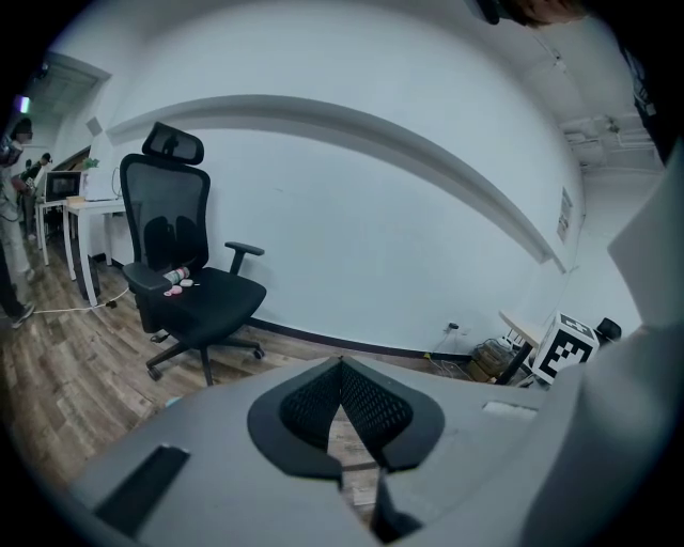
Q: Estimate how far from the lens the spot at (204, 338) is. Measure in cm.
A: 44.4 cm
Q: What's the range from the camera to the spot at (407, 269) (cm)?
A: 104.9 cm
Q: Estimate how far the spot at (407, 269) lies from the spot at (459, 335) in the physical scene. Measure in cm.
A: 93.7 cm
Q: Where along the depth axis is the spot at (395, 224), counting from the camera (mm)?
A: 952 mm
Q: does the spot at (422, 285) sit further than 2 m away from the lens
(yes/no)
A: no
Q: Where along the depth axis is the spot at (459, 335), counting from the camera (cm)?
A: 128.3 cm
